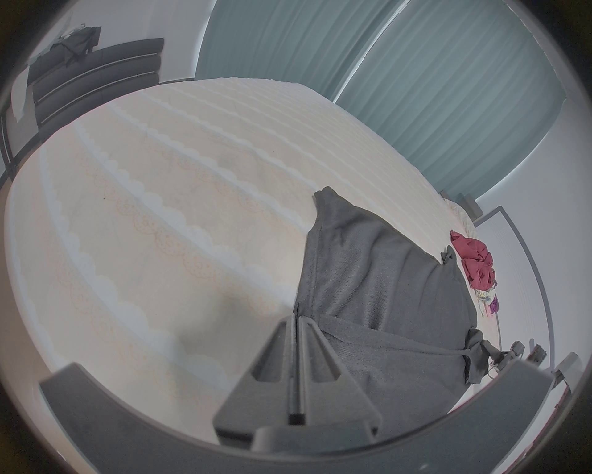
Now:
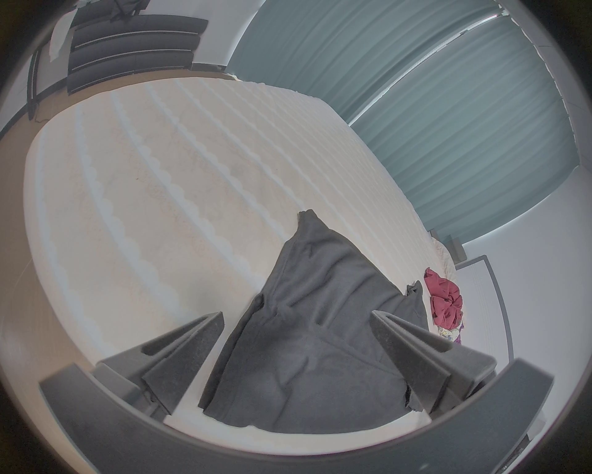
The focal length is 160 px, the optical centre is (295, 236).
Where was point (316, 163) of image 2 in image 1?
[315, 139]
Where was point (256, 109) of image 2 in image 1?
[233, 99]
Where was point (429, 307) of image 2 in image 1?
[464, 271]
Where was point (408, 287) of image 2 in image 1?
[442, 255]
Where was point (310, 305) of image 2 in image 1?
[358, 305]
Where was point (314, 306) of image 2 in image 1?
[363, 306]
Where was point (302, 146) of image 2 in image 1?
[295, 125]
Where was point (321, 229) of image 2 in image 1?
[346, 208]
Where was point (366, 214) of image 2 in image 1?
[382, 185]
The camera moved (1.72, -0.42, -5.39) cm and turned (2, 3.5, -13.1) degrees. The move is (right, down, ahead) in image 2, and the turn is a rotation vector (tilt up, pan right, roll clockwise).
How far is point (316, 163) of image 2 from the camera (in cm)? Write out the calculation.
Match in image 1: (315, 139)
Lens distortion: too large to triangulate
Depth: about 39.5 cm
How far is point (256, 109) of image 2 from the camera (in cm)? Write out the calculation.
Match in image 1: (233, 99)
Lens distortion: too large to triangulate
Depth: about 35.9 cm
